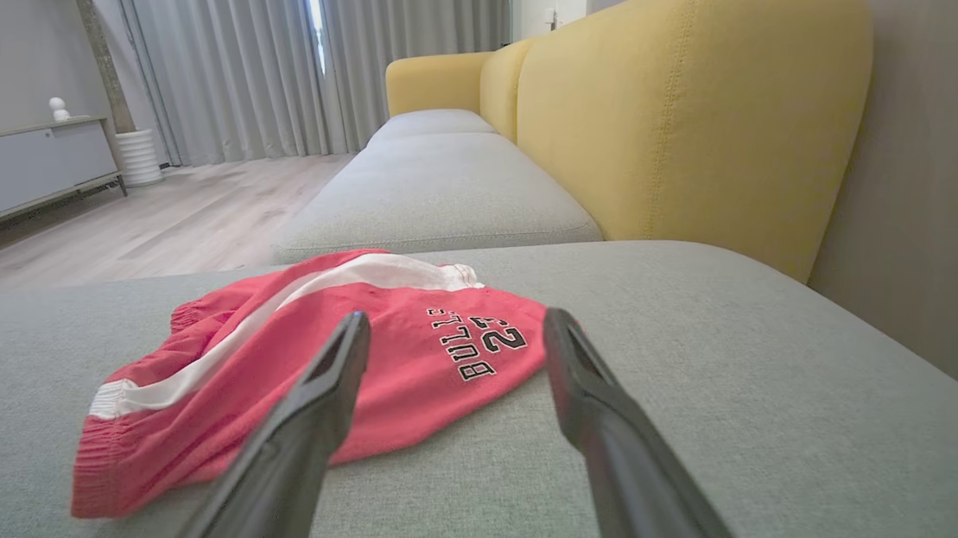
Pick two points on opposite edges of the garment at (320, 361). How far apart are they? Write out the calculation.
Physical size ≈ 27.7 cm
Edge pixels: (86, 417), (544, 308)
Size in the image = √((544 - 86)² + (417 - 308)²) = 471 px
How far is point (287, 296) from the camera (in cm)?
27.8
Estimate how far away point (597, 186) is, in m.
0.762
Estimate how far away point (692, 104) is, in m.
0.554
